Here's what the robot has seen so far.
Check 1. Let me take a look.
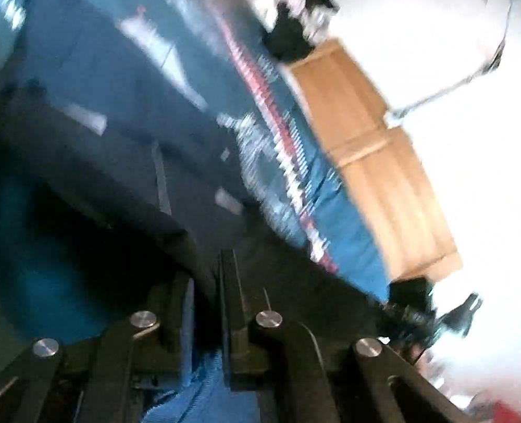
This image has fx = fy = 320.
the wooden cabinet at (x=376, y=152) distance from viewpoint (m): 1.51
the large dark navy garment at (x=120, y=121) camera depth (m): 0.35
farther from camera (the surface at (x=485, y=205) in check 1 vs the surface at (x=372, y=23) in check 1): surface at (x=372, y=23) in check 1
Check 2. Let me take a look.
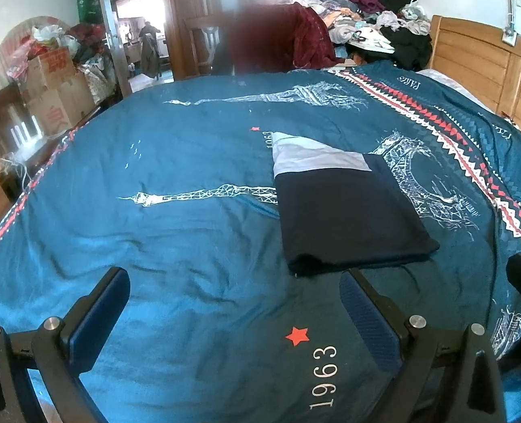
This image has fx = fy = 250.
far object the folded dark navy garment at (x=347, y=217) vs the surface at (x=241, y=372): folded dark navy garment at (x=347, y=217)
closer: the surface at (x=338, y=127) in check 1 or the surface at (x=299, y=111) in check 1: surface at (x=299, y=111) in check 1
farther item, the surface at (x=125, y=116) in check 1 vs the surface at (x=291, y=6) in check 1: surface at (x=291, y=6) in check 1
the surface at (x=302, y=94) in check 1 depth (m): 1.72
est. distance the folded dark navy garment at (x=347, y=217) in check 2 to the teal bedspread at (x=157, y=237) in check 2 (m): 0.33
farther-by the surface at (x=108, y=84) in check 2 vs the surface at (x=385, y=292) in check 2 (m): 1.46
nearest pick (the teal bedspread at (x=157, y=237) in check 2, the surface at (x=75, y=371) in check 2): surface at (x=75, y=371) in check 2
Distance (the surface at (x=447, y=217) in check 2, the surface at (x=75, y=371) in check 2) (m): 0.57
